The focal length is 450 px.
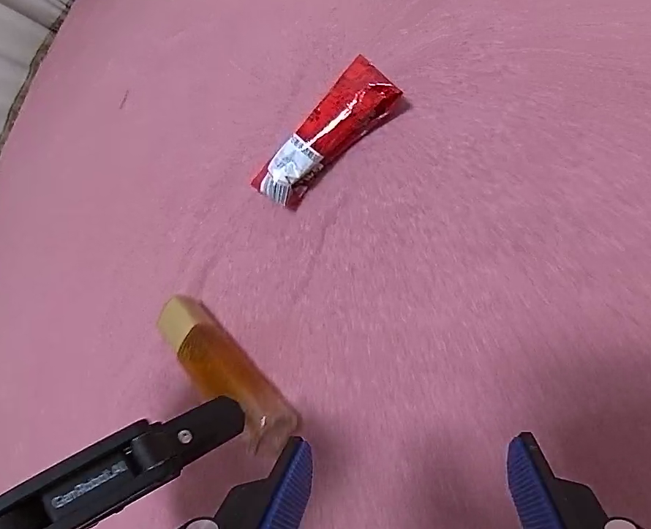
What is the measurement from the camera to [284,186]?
255 mm

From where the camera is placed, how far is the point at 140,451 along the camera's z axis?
5.41 inches

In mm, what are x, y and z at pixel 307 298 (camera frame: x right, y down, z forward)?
(-10, 19, 246)

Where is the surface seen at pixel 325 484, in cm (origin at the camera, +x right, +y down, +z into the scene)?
(-0.3, 11.1, 21.0)

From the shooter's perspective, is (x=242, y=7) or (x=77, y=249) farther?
(x=77, y=249)

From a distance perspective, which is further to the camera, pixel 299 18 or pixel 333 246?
pixel 299 18

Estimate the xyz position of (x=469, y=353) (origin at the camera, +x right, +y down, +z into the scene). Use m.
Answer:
(0.063, 0.039, 0.188)

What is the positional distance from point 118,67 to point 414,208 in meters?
0.551

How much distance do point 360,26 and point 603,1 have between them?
0.536ft

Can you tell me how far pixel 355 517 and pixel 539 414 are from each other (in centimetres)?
10.4

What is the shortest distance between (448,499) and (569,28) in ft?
0.841

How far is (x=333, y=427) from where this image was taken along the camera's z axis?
0.217 metres

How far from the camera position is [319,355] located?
9.15 inches

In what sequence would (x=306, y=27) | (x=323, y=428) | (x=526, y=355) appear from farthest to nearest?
1. (x=306, y=27)
2. (x=323, y=428)
3. (x=526, y=355)

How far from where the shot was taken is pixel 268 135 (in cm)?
30.4

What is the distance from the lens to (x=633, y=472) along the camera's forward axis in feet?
0.438

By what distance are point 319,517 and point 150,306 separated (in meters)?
0.206

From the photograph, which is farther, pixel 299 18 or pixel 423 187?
pixel 299 18

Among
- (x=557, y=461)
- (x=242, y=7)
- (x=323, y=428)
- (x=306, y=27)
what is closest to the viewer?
(x=557, y=461)

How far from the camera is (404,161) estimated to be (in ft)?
0.770

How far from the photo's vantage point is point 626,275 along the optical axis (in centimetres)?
15.7

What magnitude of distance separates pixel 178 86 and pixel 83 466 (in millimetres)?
382

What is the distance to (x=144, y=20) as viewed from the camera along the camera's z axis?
0.579m
